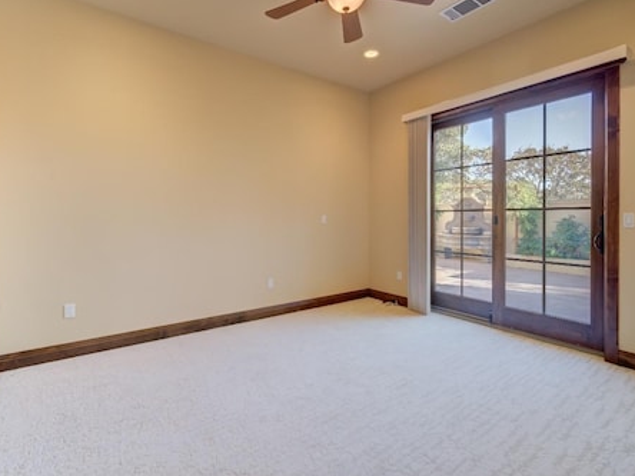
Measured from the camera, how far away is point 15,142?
264 centimetres

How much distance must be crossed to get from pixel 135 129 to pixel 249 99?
1.34 m

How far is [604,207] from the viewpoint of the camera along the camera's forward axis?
120 inches

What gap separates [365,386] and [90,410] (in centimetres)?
179

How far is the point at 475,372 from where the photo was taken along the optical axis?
2823 mm

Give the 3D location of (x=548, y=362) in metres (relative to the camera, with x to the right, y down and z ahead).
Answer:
(1.90, 1.02, 3.02)

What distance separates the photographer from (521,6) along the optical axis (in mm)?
3049

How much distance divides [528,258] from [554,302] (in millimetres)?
463

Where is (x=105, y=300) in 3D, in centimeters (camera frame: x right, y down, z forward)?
(-193, 56, 311)

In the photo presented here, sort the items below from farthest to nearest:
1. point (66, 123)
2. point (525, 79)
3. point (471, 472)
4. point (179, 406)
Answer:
point (525, 79) → point (66, 123) → point (179, 406) → point (471, 472)

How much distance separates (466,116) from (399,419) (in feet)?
11.2

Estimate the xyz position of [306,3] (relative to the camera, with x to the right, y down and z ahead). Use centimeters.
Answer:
(-8, -169, 242)

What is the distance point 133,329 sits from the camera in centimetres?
327

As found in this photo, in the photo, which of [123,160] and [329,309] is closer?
[123,160]

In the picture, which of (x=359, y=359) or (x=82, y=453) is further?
(x=359, y=359)

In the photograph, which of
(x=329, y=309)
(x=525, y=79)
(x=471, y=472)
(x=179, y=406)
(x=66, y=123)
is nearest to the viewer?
(x=471, y=472)

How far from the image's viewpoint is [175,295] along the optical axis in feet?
11.5

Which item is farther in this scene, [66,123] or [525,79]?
[525,79]

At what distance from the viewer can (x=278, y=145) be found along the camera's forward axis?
13.9 ft

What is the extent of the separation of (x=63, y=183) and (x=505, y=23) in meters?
4.30

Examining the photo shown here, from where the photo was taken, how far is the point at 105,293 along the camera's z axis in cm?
311

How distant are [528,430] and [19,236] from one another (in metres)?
3.80

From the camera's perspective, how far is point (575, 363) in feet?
9.85
